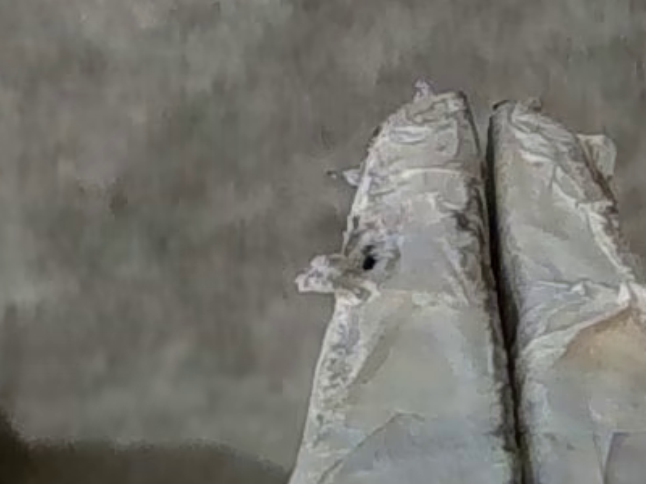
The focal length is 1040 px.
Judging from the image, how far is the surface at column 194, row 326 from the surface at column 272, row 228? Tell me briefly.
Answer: Just about 0.072 m.
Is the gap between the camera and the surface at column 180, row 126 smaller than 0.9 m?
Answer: Yes.
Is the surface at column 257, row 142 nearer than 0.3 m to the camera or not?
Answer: No.
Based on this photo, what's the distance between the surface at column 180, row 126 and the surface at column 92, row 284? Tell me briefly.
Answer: Around 0.104 m, point to point.
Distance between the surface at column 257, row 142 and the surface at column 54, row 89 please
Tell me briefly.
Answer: It comes to 0.122 m.
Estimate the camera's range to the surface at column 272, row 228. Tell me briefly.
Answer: Around 0.582 m.
